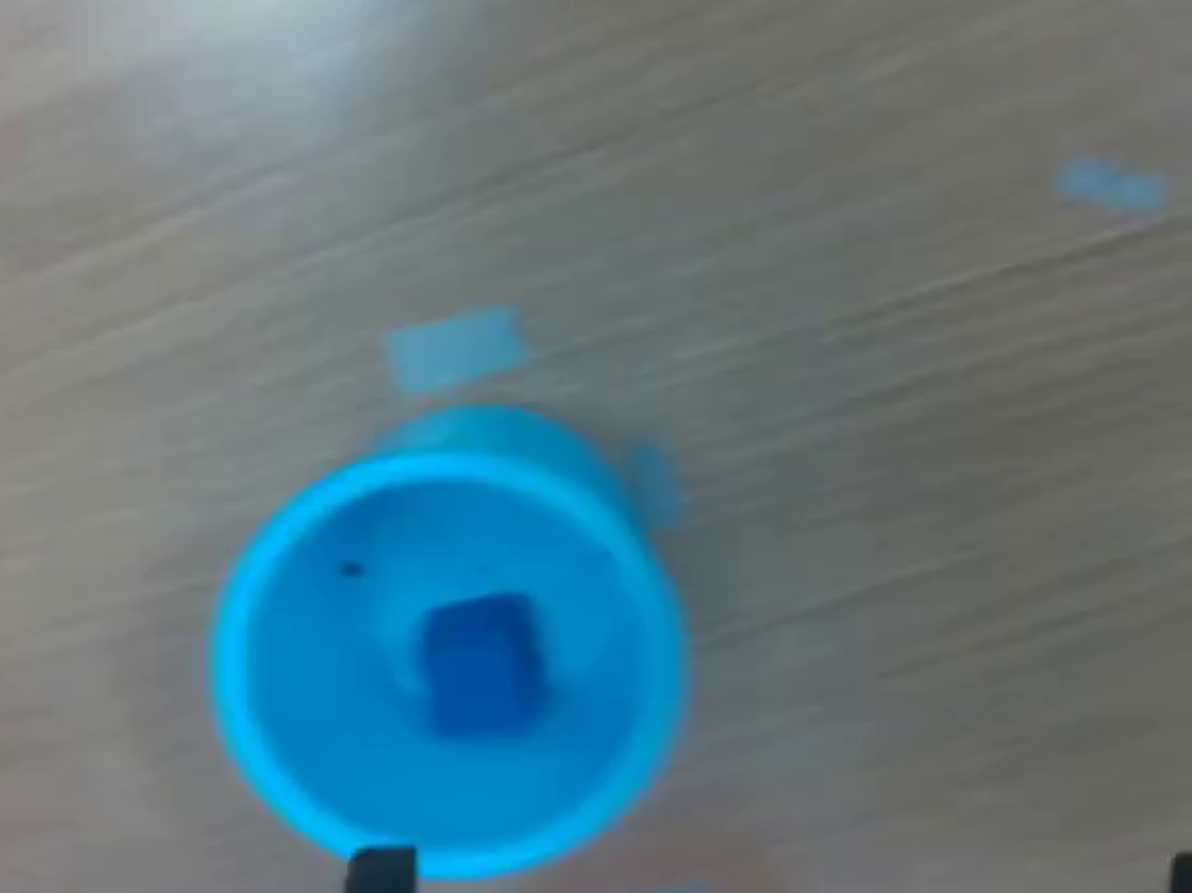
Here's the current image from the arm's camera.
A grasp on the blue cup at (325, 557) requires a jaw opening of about 10.4 centimetres.
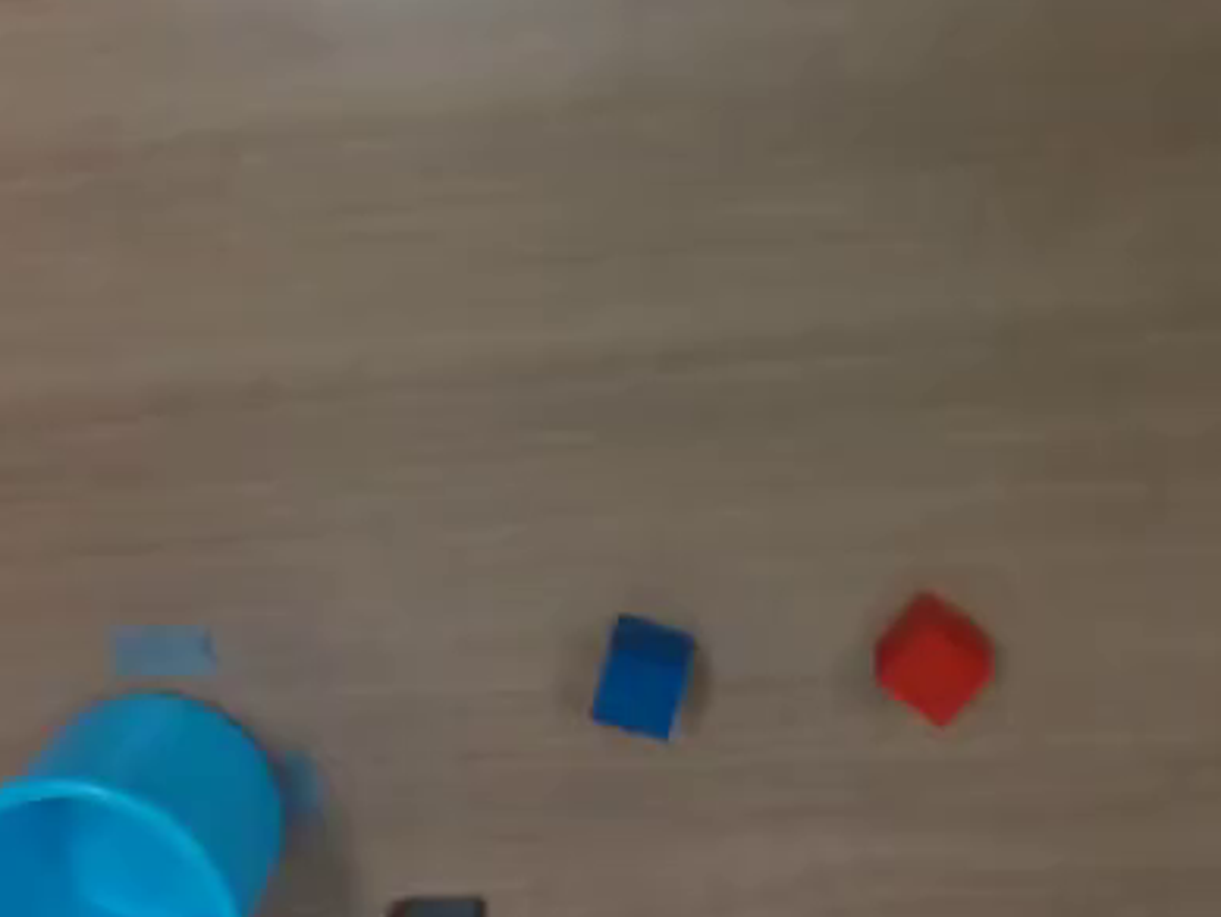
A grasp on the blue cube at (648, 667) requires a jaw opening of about 2.6 centimetres.
